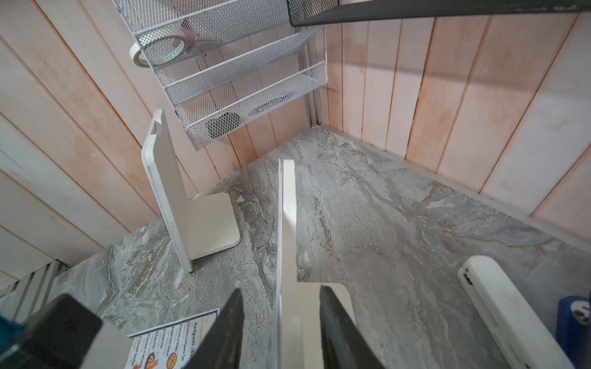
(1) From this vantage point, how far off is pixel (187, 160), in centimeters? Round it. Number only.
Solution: 51
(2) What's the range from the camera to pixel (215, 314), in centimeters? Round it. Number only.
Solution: 30
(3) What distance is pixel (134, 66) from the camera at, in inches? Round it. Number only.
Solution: 15
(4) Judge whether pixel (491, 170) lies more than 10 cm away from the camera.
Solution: yes
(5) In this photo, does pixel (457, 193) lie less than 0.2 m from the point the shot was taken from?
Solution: no
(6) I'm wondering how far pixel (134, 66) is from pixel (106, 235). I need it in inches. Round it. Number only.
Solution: 15
